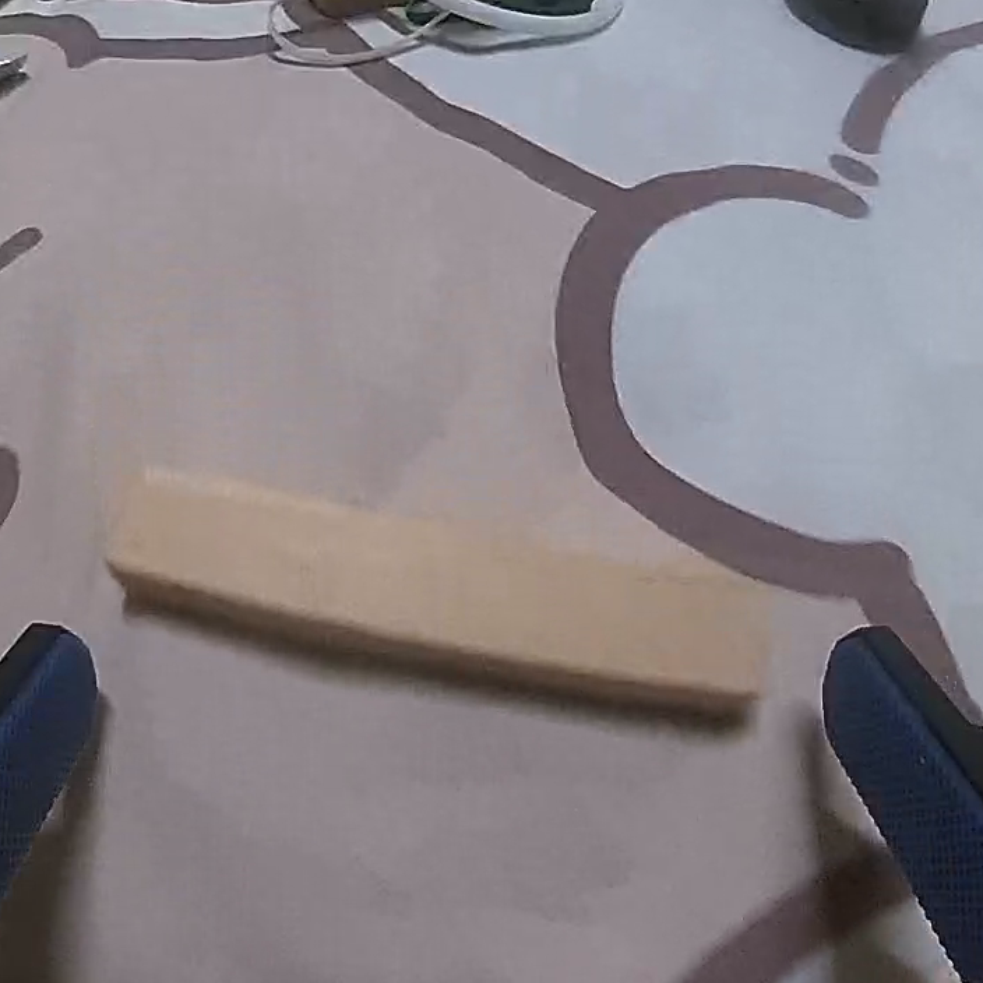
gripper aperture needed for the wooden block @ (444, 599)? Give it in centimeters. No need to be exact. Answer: Roughly 2 cm.
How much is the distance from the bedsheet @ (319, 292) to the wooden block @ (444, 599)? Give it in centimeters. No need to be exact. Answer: Roughly 7 cm.
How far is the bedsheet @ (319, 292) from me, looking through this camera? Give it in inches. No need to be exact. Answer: Roughly 6 in.
